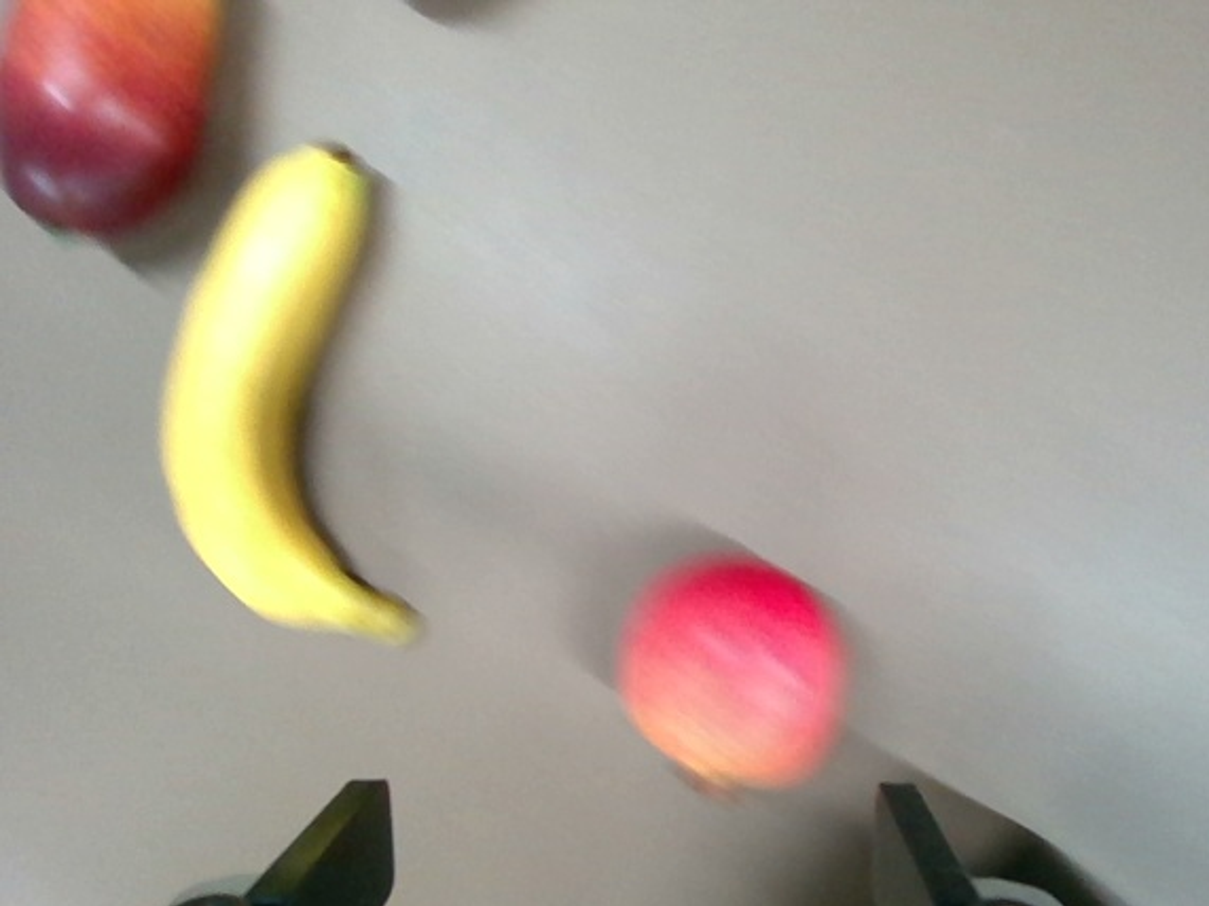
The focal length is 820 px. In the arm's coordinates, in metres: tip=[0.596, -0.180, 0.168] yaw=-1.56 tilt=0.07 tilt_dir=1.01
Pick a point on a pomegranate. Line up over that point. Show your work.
Pomegranate: pixel (731, 682)
Spot straight below the gripper: (672, 691)
Error right in the image ≈ 0.020 m
Error up in the image ≈ 0.005 m
Image right, in the arm's axes = (cos(yaw), sin(yaw)) = (cos(-1.56), sin(-1.56)) = (0.011, -1.000)
Image up, in the arm's axes = (-sin(yaw), cos(yaw)) = (1.000, 0.011)
Move = error right × image right + error up × image up = 0.020 × (0.011, -1.000) + 0.005 × (1.000, 0.011) = (0.005, -0.020) m
New position = tip + move = (0.596, -0.180) + (0.005, -0.020) = (0.601, -0.200) m
Length of the move = √(0.005² + (-0.020)²) = 0.021 m
Lined up before moving (within 0.02 m)? 0.021 ≥ 0.02, so no
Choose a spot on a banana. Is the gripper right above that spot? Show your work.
Banana: pixel (265, 297)
Spot straight below the gripper: (672, 691)
Error right in the image ≈ -0.150 m
Error up in the image ≈ 0.141 m
Image right, in the arm's axes = (cos(yaw), sin(yaw)) = (cos(-1.56), sin(-1.56)) = (0.011, -1.000)
Image up, in the arm's axes = (-sin(yaw), cos(yaw)) = (1.000, 0.011)
Move = error right × image right + error up × image up = -0.150 × (0.011, -1.000) + 0.141 × (1.000, 0.011) = (0.139, 0.152) m
New position = tip + move = (0.596, -0.180) + (0.139, 0.152) = (0.735, -0.028) m
Length of the move = √(0.139² + 0.152²) = 0.206 m
Lined up (within 0.02 m)? 0.206 ≥ 0.02, so no
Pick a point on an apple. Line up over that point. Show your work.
Apple: pixel (106, 79)
Spot straight below the gripper: (672, 691)
Error right in the image ≈ -0.193 m
Error up in the image ≈ 0.213 m
Image right, in the arm's axes = (cos(yaw), sin(yaw)) = (cos(-1.56), sin(-1.56)) = (0.011, -1.000)
Image up, in the arm's axes = (-sin(yaw), cos(yaw)) = (1.000, 0.011)
Move = error right × image right + error up × image up = -0.193 × (0.011, -1.000) + 0.213 × (1.000, 0.011) = (0.211, 0.195) m
New position = tip + move = (0.596, -0.180) + (0.211, 0.195) = (0.807, 0.015) m
Length of the move = √(0.211² + 0.195²) = 0.287 m
Lined up before moving (within 0.02 m)? 0.287 ≥ 0.02, so no
